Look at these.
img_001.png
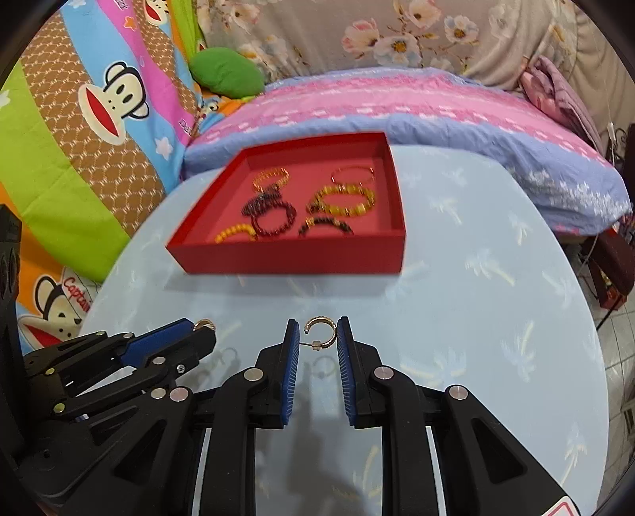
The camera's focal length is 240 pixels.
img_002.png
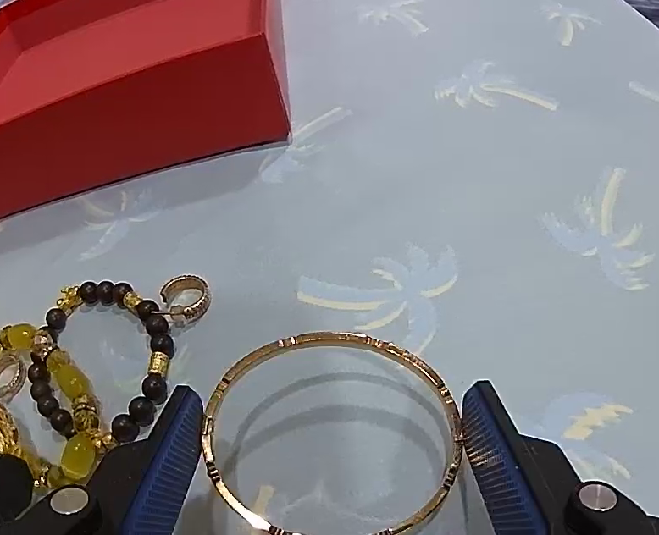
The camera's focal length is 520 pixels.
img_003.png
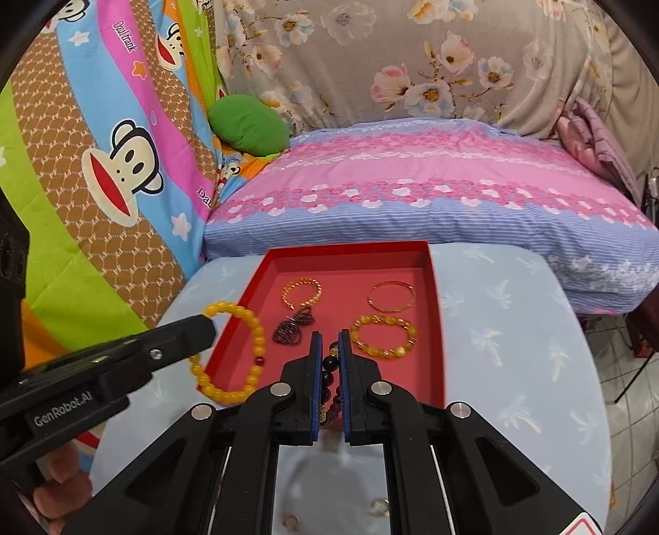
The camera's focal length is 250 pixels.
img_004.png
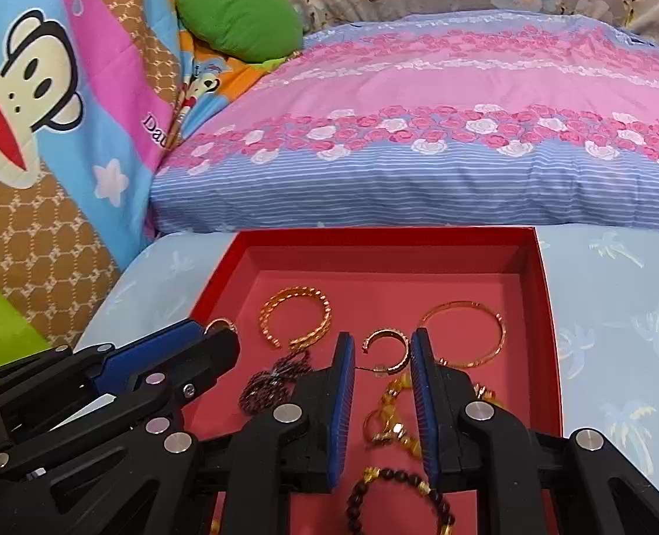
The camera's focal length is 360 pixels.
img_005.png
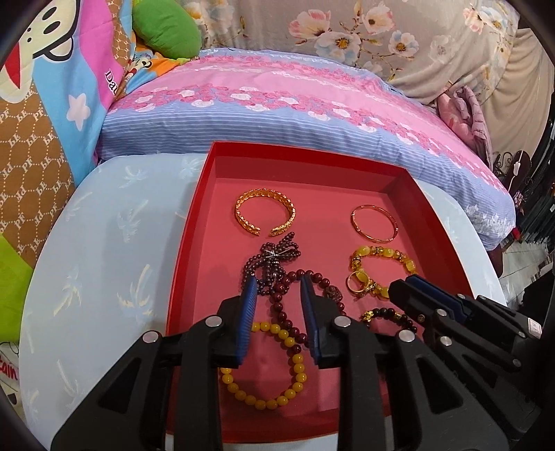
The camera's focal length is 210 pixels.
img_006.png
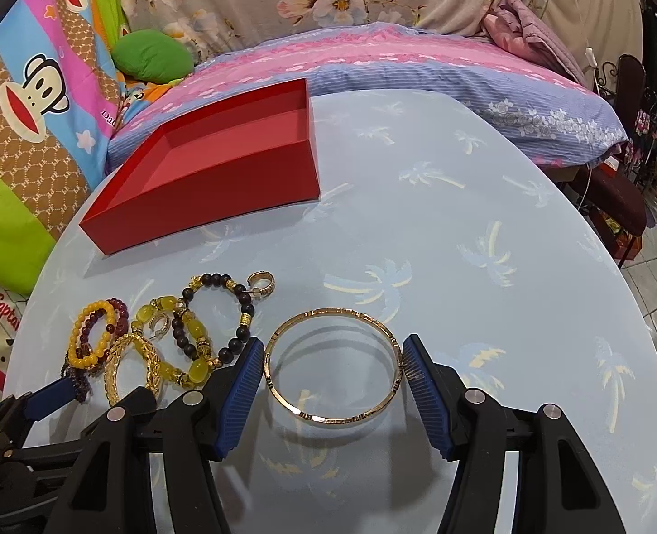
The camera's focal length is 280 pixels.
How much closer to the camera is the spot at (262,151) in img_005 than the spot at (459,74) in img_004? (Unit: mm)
283 mm
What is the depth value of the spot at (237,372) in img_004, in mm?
264 mm
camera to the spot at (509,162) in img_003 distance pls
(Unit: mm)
552 mm
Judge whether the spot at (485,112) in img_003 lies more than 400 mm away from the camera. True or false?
True
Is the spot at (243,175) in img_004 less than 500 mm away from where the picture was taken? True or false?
True
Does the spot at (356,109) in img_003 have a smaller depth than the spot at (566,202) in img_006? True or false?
False
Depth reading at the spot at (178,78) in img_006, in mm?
727 mm
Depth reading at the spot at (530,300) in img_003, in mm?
264 mm
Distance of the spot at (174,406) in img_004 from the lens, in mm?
98 mm
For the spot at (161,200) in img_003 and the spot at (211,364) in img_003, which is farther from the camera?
The spot at (161,200) in img_003
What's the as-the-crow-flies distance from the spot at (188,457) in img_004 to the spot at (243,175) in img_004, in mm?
379 mm
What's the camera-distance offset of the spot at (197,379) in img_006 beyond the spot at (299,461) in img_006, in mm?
27 mm
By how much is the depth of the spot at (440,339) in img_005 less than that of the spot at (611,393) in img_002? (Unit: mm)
64 mm
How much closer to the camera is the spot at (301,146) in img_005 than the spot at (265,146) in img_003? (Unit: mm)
514 mm
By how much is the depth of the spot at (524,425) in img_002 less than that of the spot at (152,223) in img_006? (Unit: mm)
81 mm
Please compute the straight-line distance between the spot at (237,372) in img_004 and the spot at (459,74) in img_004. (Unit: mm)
531 mm
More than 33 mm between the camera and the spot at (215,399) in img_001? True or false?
True
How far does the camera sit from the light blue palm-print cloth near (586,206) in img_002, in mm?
171 mm
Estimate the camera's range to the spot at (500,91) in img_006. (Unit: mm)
371 mm
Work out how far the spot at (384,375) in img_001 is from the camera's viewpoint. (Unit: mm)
75 mm
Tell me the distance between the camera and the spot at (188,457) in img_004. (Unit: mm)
66 mm
